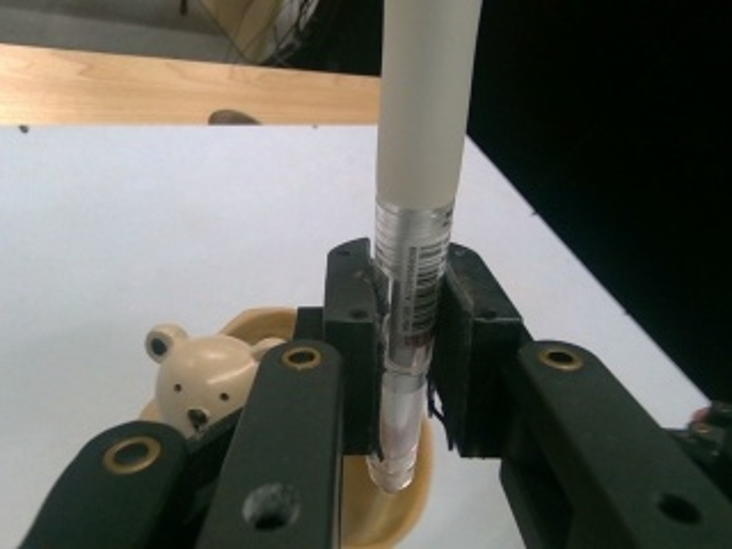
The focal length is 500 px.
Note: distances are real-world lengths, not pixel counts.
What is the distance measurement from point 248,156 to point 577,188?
915 mm

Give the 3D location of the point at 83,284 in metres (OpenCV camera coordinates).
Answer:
(-0.126, 0.005, 0.215)

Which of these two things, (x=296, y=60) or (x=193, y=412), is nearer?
(x=193, y=412)

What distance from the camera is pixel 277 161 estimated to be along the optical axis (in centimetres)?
33.8

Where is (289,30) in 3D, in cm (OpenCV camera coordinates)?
(-24.1, -76.1, 153.8)

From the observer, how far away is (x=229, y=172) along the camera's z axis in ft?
1.008

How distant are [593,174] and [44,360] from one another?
42.07 inches

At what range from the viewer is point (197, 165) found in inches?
11.68

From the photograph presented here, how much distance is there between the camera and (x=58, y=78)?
0.313 metres

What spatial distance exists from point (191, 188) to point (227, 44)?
1746 mm

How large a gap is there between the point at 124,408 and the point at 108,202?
4.42 inches

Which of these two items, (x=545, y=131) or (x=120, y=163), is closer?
(x=120, y=163)

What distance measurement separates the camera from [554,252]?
0.455 m

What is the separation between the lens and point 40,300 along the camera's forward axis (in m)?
0.201

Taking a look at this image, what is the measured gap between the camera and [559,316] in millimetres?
390

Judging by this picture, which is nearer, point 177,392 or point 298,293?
point 177,392

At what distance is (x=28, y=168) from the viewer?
0.237 meters

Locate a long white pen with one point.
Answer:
[417,172]
